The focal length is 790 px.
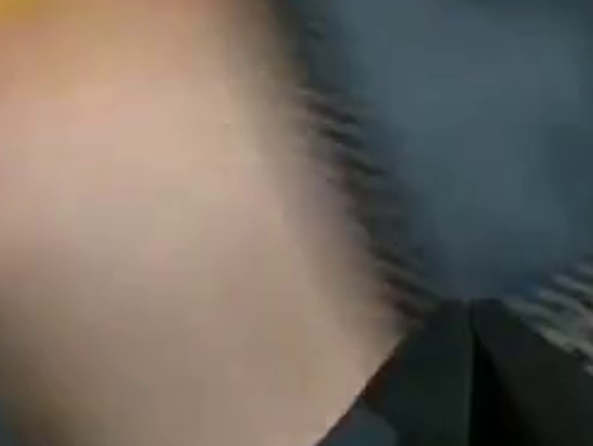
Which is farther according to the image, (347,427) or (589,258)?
(589,258)

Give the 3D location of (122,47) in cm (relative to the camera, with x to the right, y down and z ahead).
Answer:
(-4.5, -4.6, 21.2)

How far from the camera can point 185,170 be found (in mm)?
210

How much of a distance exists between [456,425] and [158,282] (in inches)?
5.81

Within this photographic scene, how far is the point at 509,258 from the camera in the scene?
0.206 metres

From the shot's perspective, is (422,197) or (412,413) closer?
(412,413)

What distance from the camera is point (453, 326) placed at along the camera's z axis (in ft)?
0.306

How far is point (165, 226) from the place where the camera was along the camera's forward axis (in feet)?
0.687

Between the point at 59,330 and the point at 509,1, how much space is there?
0.146 metres

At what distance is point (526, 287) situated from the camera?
0.206 m

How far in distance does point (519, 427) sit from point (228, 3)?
0.534 feet

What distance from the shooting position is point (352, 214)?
208 millimetres

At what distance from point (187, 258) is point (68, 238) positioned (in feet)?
0.100

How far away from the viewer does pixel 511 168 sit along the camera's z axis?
20.6 cm

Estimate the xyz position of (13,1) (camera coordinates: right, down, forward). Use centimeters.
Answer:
(-7.3, -5.8, 21.3)

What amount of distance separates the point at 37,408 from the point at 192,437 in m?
0.040

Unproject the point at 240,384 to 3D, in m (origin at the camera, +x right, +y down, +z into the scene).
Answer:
(-0.014, 0.041, 0.207)

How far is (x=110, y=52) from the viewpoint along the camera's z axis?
0.694 ft

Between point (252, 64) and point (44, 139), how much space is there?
5.7 centimetres

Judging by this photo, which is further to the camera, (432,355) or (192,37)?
(192,37)

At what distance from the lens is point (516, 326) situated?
93mm
